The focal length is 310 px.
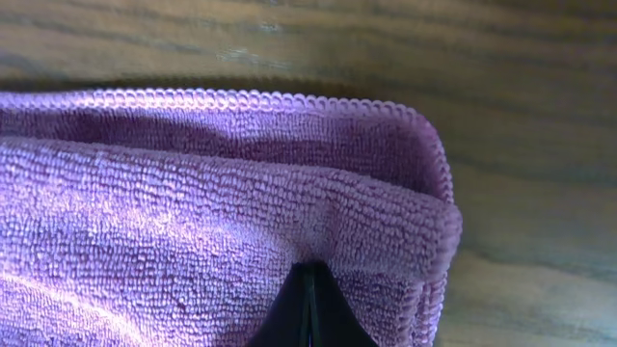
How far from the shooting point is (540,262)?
9.1cm

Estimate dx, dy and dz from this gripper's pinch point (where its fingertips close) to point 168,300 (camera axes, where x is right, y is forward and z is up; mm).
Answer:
(-43, 2, -5)

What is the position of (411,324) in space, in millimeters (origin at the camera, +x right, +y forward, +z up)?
(31, 90, -44)

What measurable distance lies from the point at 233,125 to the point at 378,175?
43 mm

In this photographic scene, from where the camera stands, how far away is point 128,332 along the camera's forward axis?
0.332 feet

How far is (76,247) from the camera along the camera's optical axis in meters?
0.095

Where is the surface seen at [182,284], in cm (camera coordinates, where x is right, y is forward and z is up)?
(-3.8, 9.6, -3.5)

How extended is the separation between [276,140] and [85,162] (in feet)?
0.175

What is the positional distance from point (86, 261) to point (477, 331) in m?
0.124

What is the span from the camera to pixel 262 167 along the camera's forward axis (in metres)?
0.086

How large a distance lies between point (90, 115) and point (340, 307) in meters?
0.089

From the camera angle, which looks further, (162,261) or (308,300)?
(162,261)

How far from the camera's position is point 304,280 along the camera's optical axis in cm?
7.9

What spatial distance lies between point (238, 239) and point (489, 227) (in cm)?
7.2

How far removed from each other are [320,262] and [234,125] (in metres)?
0.046

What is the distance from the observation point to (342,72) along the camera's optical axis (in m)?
0.084

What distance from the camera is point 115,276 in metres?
0.096

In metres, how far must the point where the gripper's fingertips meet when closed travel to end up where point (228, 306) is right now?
0.024

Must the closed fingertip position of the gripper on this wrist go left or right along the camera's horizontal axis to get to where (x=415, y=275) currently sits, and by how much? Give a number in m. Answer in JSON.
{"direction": "right", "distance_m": 0.028}

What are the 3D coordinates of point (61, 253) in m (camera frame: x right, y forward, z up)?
(-0.076, 0.096, -0.025)

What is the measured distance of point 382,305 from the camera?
0.292 ft

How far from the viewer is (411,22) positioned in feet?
0.261
